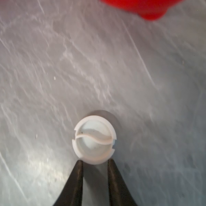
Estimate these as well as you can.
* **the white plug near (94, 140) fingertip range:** 0.020 meters
